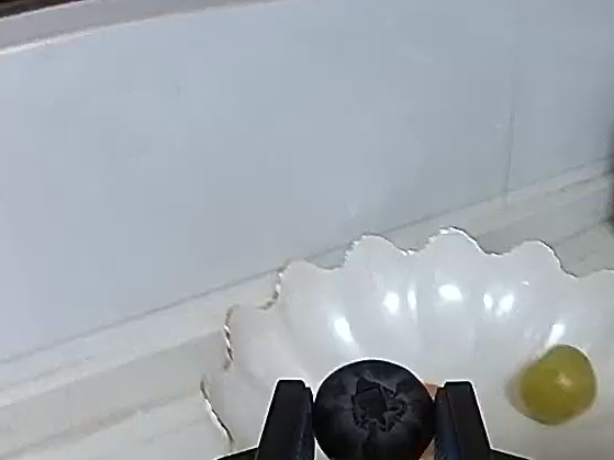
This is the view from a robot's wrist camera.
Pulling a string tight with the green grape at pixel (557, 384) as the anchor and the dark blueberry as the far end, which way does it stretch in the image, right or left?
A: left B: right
A: left
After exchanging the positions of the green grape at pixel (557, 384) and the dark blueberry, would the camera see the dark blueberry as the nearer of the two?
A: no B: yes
A: no
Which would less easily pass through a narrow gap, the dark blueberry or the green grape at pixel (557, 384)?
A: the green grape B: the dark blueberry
A: the green grape
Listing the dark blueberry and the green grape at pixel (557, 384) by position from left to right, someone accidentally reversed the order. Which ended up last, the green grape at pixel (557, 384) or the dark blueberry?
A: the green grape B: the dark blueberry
B: the dark blueberry
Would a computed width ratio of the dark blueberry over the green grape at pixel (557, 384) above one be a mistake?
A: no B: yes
B: yes
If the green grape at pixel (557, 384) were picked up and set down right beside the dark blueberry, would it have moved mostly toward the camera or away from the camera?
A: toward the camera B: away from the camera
A: toward the camera
